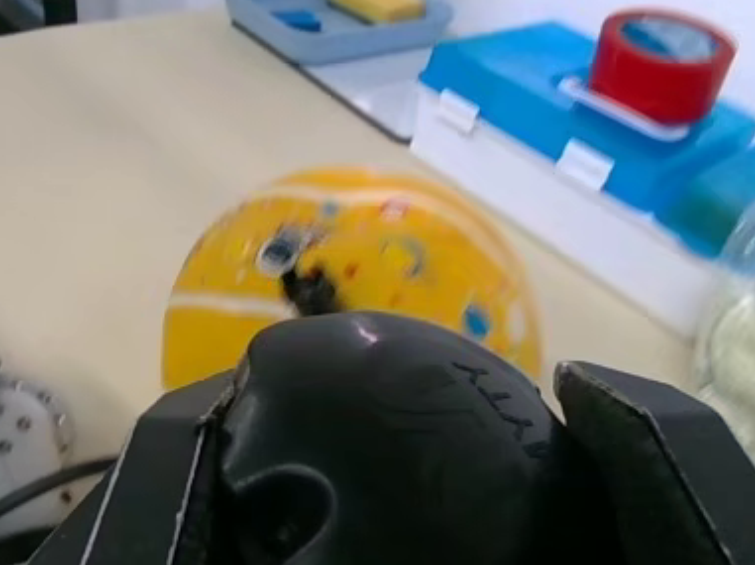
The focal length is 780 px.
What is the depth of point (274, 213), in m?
0.303
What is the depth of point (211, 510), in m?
0.070
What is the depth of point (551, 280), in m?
0.554
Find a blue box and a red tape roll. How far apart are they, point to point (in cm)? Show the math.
Blue box: pixel (510, 72), depth ≈ 57.8 cm
Red tape roll: pixel (662, 62), depth ≈ 53.5 cm
Difference in the image plane ≈ 9.6 cm
Depth difference = 57.8 - 53.5 = 4.3 cm
Distance = √(difference in the image plane² + depth difference²) = √(9.6² + 4.3²) = 10.5 cm
